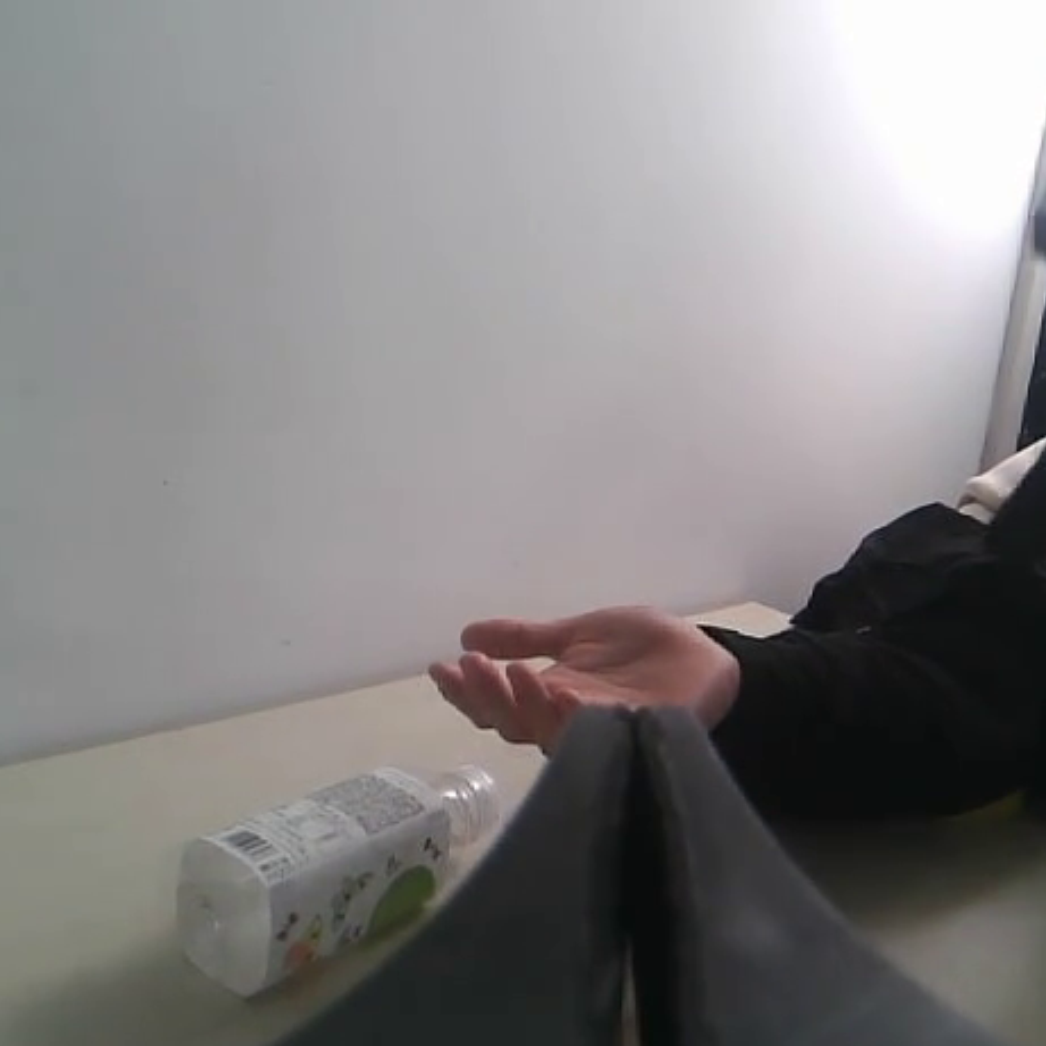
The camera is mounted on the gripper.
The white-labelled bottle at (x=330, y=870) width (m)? 0.072
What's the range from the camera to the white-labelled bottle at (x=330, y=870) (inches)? 19.7
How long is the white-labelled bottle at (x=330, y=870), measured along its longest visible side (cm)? 17.1
